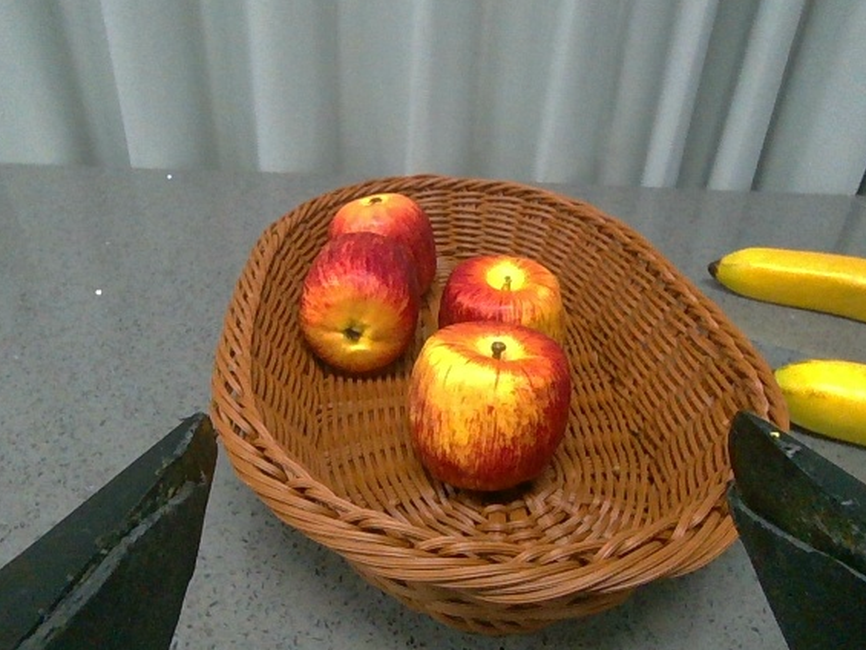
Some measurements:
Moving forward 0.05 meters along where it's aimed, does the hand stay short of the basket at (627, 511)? Yep
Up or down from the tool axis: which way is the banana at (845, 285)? Down
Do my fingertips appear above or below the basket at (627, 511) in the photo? Above
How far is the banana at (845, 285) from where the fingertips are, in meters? Approx. 0.436 meters
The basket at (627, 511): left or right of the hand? Right
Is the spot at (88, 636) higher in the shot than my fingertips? Nope
